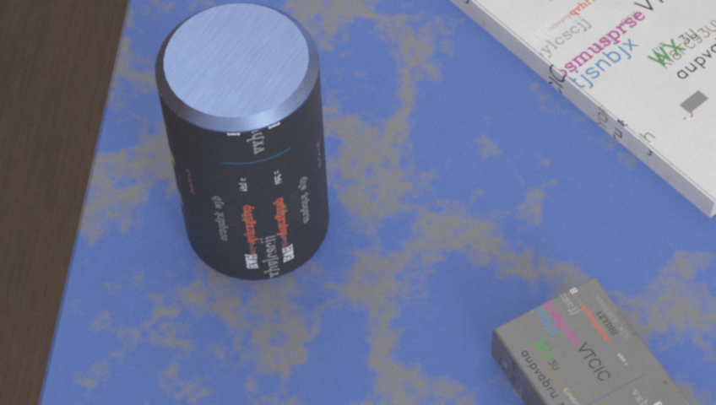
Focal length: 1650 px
In this photo, of pixel <173, 18> and the can @ <246, 137>, the one closer to the camera is the can @ <246, 137>.
In this photo, of pixel <579, 98> and pixel <204, 180>, the one closer to the camera is pixel <204, 180>.
Pixel <695, 26> lies at roughly 802 millimetres from the camera.
The real-world distance between pixel <579, 98> and the can @ <246, 137> is approximately 206 millimetres.
Seen from the camera, pixel <587, 216> lies at a depth of 759 millimetres.
As far as I can tell, pixel <676, 18> is 805 millimetres from the camera.
The depth at pixel <219, 271> is 741 millimetres.
Pixel <204, 180> and pixel <695, 26> sit about 269 millimetres from each other.
